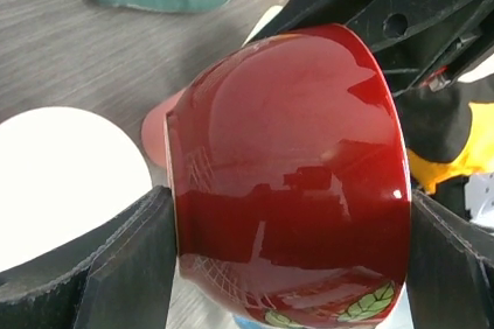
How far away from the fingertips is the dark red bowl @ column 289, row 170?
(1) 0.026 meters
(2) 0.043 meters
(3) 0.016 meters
1
